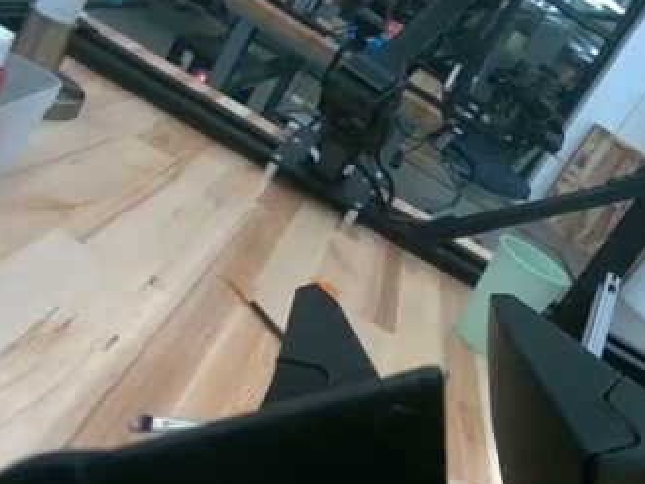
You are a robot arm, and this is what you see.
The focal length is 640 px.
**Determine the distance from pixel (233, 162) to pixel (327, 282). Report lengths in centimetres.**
21.1cm

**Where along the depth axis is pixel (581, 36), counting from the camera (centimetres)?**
367.4cm

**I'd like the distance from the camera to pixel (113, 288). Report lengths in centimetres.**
44.9cm

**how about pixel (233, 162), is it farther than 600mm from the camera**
Yes

